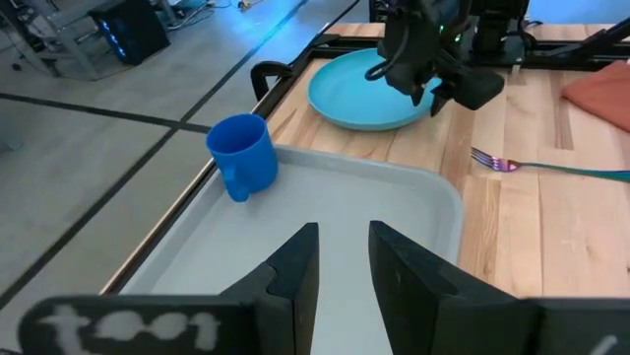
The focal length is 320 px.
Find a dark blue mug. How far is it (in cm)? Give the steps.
Pixel: (243, 173)
Opposite edges: (228, 117), (261, 190)
Size in pixels = √((261 - 228)² + (190 - 117)²) = 80 px
Actual size ≈ 11.9 cm
Distance from the camera = focal length · actual size / size in pixels = 320 · 11.9 / 80 = 47.6 cm
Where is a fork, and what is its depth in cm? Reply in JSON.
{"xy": [504, 166], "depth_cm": 45.4}
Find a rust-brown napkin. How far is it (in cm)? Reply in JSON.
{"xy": [598, 93], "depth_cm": 51.7}
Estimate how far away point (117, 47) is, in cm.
318.5
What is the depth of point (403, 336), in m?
0.077
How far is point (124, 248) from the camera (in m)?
1.633
